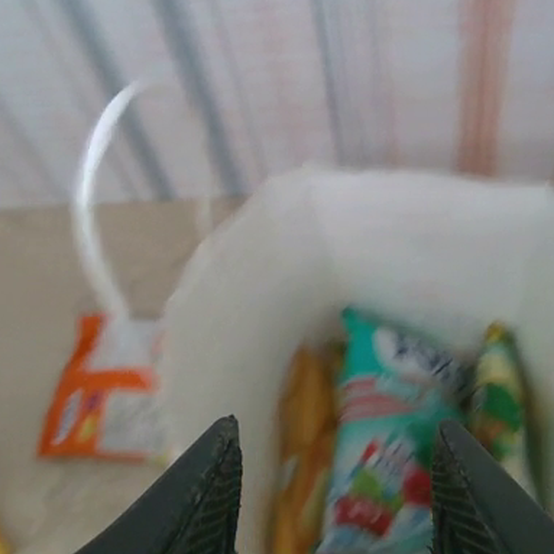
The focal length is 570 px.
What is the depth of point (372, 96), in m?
0.541
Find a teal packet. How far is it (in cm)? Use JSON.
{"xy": [402, 385], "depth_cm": 34.4}
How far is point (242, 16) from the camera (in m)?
0.487
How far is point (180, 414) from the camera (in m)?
0.227
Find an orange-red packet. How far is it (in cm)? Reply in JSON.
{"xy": [103, 414], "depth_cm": 47.5}
